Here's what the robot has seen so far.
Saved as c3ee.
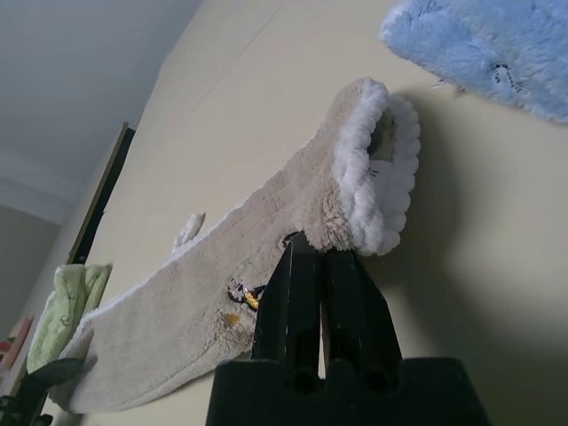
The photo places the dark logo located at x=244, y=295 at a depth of 172 mm.
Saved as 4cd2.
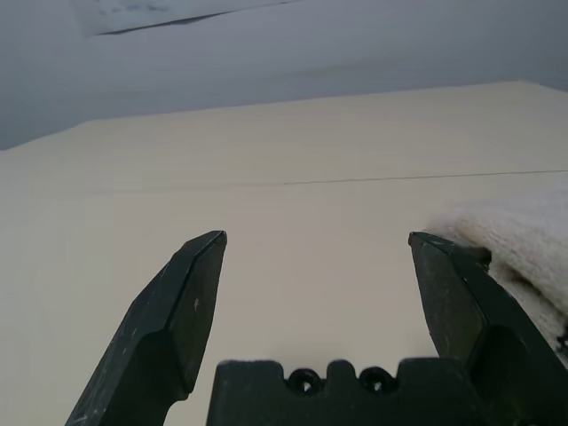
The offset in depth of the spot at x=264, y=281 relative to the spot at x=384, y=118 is -418 mm.
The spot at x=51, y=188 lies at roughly 506 mm from the camera.
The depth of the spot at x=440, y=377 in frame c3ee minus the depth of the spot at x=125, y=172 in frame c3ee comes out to -827 mm.
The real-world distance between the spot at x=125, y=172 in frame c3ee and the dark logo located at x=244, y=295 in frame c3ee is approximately 824 mm.
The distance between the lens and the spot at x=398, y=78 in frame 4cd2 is 947 mm.
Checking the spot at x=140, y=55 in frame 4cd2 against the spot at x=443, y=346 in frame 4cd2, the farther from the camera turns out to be the spot at x=140, y=55 in frame 4cd2.
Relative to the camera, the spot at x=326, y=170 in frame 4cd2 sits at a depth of 443 mm.
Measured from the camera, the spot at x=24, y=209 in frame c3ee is 1865 mm away.
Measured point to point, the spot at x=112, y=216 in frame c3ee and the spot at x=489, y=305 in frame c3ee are 790 mm apart.
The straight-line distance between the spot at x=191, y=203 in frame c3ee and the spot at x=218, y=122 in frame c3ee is 105 mm.
